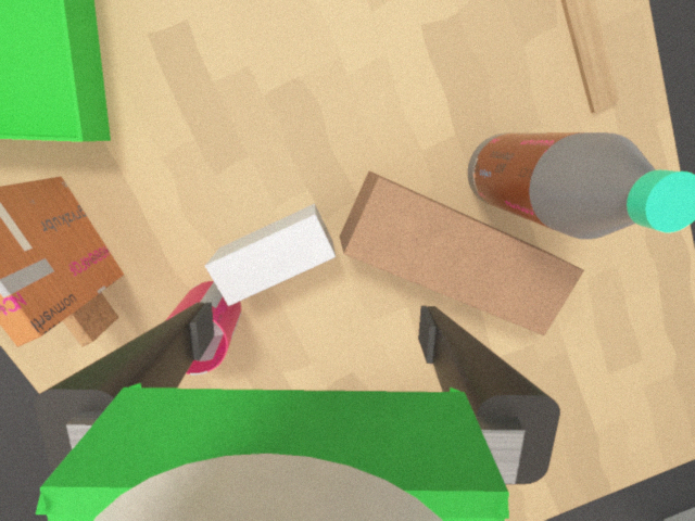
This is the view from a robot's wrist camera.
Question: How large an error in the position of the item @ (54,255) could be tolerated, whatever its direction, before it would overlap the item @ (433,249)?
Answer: 8.0 in

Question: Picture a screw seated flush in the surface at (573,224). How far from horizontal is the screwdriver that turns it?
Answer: 27°

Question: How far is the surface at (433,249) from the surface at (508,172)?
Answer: 3.2 in

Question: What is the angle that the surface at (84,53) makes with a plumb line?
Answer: 0°

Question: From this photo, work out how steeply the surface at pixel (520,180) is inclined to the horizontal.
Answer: 90°

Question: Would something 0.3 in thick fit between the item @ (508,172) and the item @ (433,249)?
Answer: yep

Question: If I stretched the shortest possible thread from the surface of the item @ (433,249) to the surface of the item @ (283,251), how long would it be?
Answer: 0.3 in

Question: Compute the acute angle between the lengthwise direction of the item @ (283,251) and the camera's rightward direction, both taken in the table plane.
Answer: 24°

